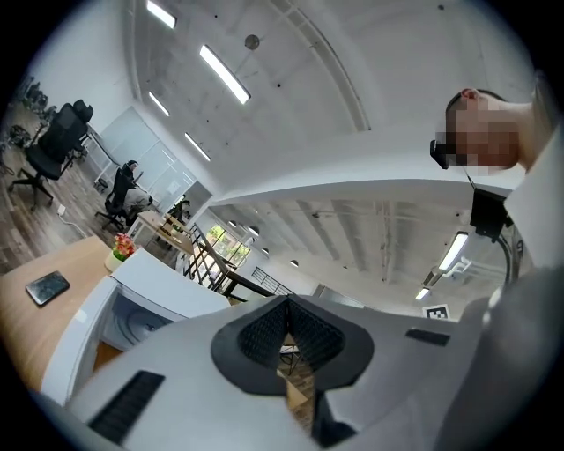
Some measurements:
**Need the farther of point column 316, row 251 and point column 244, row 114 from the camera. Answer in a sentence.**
When point column 316, row 251 and point column 244, row 114 are compared by camera distance, the farther is point column 316, row 251.

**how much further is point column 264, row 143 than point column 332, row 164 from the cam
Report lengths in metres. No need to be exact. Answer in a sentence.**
The depth gap between point column 332, row 164 and the farther point column 264, row 143 is 1.7 m.

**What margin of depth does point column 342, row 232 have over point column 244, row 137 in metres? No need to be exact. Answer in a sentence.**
Relative to point column 244, row 137, point column 342, row 232 is further back by 1.0 m.

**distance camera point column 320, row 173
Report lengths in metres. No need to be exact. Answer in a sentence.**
The distance from the camera to point column 320, row 173 is 1.4 m.

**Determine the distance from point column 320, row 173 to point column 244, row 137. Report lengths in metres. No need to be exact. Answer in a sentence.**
Point column 320, row 173 and point column 244, row 137 sit about 3.1 m from each other.

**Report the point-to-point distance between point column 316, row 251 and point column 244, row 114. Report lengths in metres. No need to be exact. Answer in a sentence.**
Point column 316, row 251 and point column 244, row 114 sit about 6.3 m from each other.

